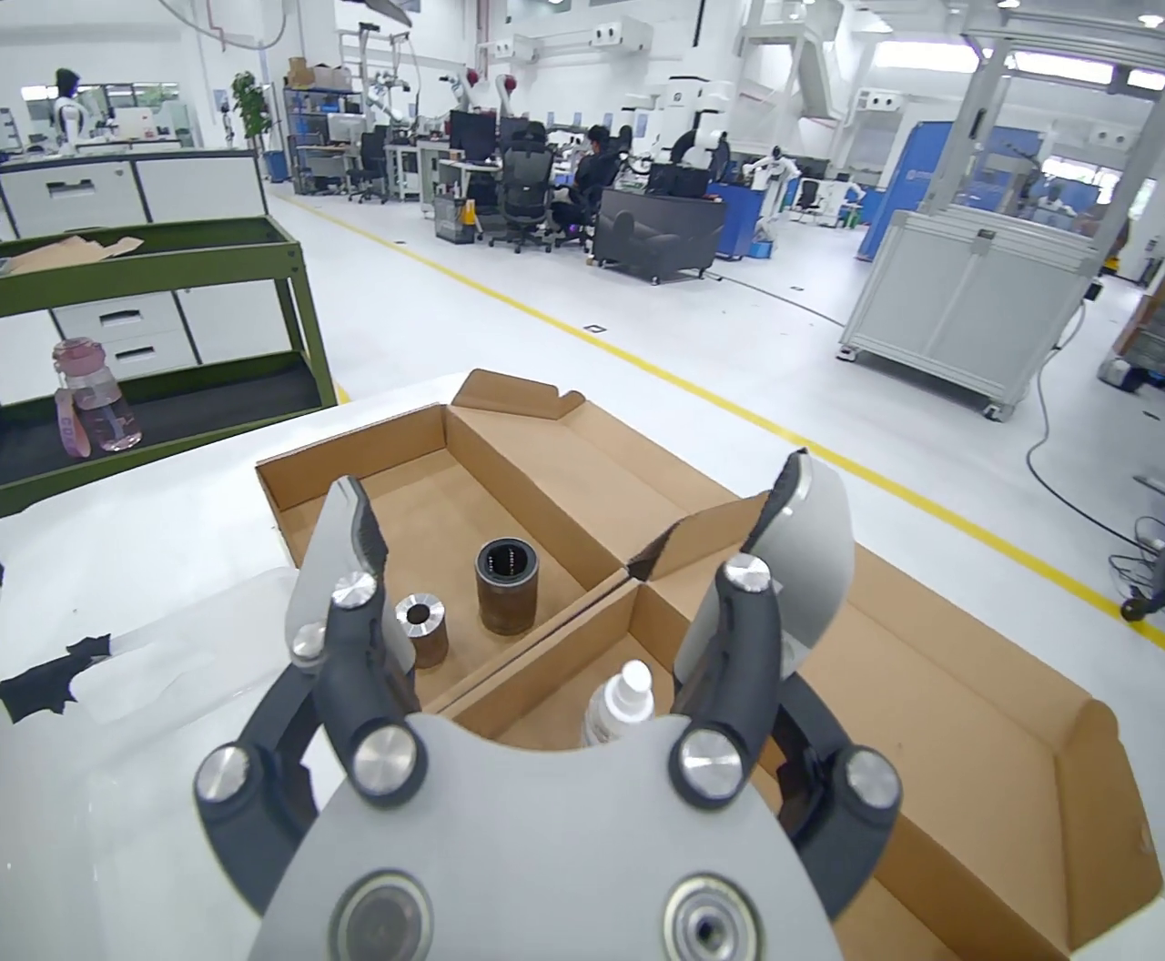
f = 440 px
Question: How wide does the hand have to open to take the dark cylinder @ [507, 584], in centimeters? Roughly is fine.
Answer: Looks like 5 cm.

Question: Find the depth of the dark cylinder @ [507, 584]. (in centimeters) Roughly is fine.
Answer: Somewhere near 34 cm.

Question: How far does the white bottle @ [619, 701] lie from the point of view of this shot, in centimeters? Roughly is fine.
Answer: It's roughly 23 cm from the lens.

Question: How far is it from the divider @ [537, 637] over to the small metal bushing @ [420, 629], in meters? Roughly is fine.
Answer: Close to 0.09 m.

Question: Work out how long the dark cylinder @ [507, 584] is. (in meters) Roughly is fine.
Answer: It measures roughly 0.08 m.

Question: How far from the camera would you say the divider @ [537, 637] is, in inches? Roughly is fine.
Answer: The divider @ [537, 637] sits about 12 in away.

